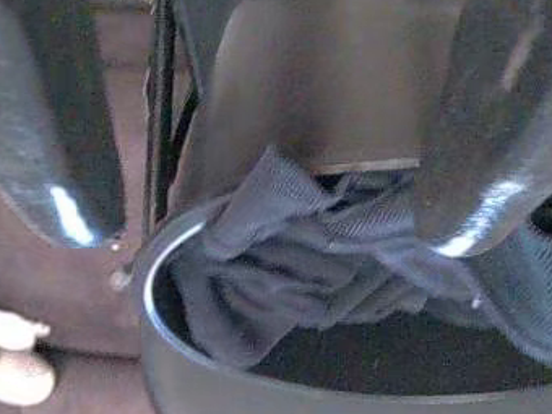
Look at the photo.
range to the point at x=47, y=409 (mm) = 822
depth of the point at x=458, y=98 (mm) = 84
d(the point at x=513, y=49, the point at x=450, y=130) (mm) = 20
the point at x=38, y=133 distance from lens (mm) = 68
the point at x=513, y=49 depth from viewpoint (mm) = 69
